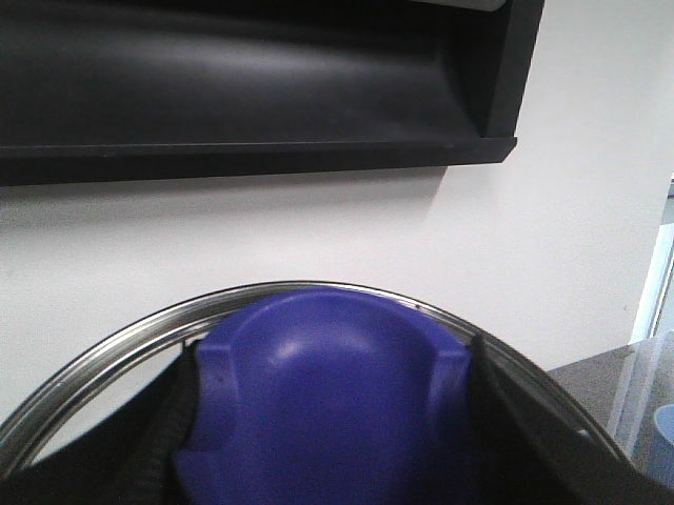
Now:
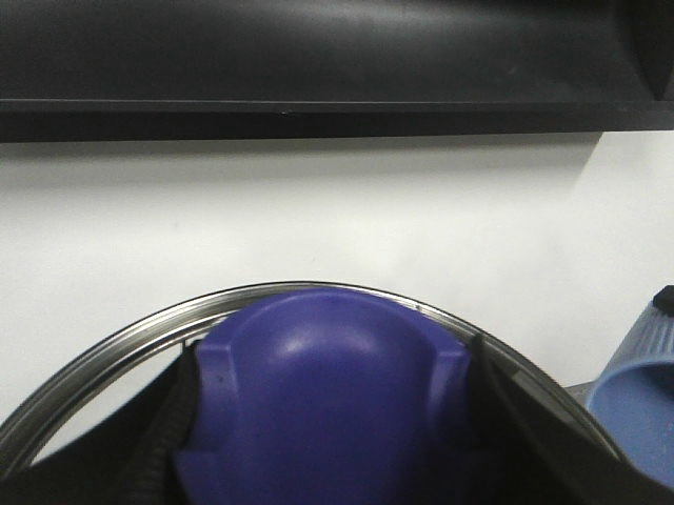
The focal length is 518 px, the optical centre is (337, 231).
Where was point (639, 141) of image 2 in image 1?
[482, 172]
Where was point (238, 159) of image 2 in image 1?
[74, 204]
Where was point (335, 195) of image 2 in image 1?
[187, 235]
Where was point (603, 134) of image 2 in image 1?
[448, 167]
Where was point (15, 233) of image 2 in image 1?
out of view
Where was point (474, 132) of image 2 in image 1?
[313, 170]
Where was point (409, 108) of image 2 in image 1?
[241, 150]
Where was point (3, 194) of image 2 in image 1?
out of view
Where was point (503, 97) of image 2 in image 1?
[339, 137]
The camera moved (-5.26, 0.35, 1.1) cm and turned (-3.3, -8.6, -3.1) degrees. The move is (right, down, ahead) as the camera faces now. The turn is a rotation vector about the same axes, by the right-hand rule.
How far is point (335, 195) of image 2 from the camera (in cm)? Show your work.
Same point in image 1: (187, 235)
Lens distortion: small
With the camera's turn undone = (187, 235) rotated by (3.3, 8.6, 3.1) degrees = (269, 200)
Parallax in x = 269 − 335 = -66 px
Pixels from centre = 269 − 337 = -68 px
Depth = (focal length × move right − pixels from centre × move ahead) ÷ parallax = (518 × (-5.26) − (-68) × 1.1) ÷ (-66) = (-2724.68 − (-74.8)) ÷ (-66) = -2649.88 ÷ (-66) = 40.1 cm
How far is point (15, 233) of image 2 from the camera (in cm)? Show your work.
Same point in image 1: out of view, so can't triangulate
Depth ≈ 33.4 cm
